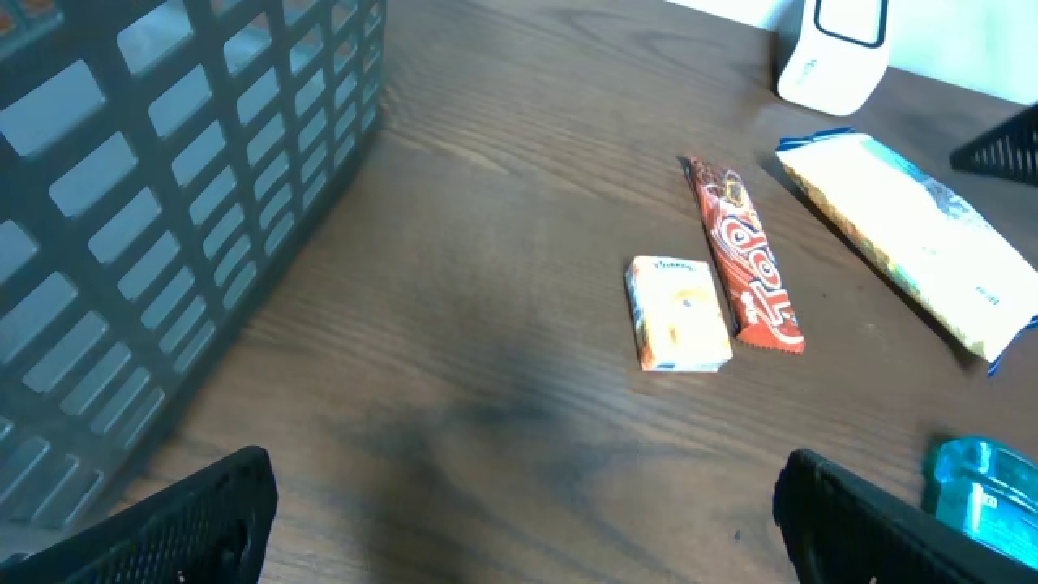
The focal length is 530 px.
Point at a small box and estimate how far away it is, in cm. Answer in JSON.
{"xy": [675, 309], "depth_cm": 33.4}
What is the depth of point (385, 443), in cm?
28.1
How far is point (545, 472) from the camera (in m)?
0.289
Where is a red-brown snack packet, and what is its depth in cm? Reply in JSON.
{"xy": [758, 297], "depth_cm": 35.8}
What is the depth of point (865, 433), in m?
0.339
